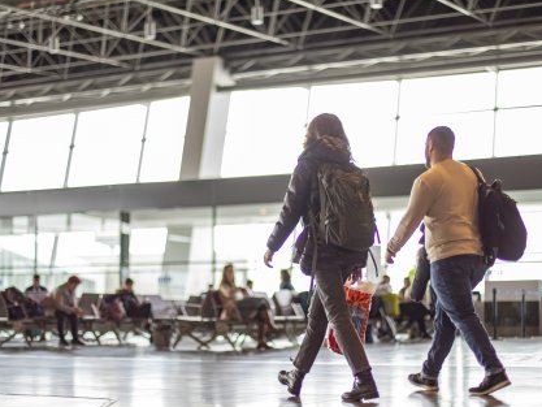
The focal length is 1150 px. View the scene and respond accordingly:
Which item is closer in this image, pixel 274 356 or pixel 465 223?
pixel 465 223

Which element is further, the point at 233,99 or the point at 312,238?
the point at 233,99

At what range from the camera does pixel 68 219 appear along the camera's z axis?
27.6 meters

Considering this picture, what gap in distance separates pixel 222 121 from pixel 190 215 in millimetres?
2262

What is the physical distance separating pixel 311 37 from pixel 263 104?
2.05 meters

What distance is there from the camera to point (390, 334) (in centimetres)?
1883

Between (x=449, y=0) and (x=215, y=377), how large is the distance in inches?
588

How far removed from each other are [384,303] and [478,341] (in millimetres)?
13642

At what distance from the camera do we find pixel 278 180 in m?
24.6

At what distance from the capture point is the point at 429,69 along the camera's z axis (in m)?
23.9

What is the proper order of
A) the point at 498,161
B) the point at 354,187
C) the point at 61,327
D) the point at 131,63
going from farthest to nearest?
the point at 131,63
the point at 498,161
the point at 61,327
the point at 354,187

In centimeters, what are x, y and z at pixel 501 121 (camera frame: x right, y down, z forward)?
(468, -167, 2321)

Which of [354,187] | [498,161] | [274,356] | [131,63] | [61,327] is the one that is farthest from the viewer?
[131,63]

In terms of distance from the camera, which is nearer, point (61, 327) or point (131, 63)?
point (61, 327)

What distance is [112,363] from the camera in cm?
1133

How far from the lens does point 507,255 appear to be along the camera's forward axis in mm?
6365

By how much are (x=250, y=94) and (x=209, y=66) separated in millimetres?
1205

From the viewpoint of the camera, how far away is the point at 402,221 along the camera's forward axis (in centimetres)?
627

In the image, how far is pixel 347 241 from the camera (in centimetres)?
603

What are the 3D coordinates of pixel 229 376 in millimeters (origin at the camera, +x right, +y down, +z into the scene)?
(-324, 1349, 8958)

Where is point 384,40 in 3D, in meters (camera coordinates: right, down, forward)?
(2.35, -3.38, 23.73)

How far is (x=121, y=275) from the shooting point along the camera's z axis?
88.9ft

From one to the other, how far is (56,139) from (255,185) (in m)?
6.83
